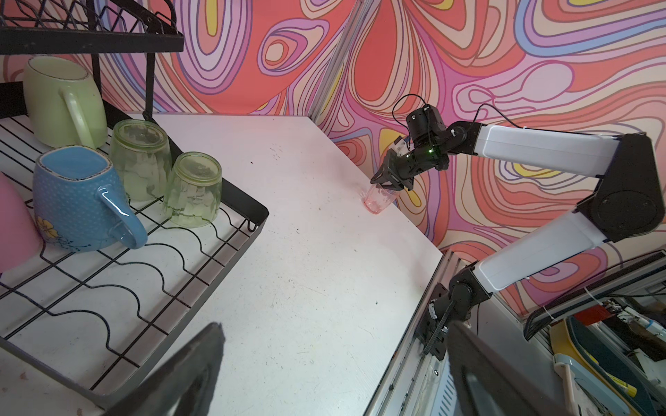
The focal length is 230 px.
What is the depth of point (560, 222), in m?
0.382
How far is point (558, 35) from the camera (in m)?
0.533
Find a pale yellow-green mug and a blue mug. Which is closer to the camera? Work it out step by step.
Pale yellow-green mug: pixel (61, 93), depth ≈ 31.7 cm
Blue mug: pixel (84, 215), depth ≈ 26.0 cm
Comparison: 26.0 < 31.7
Answer: blue mug
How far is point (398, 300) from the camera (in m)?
0.535
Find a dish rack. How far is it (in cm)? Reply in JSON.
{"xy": [95, 311], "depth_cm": 26.5}
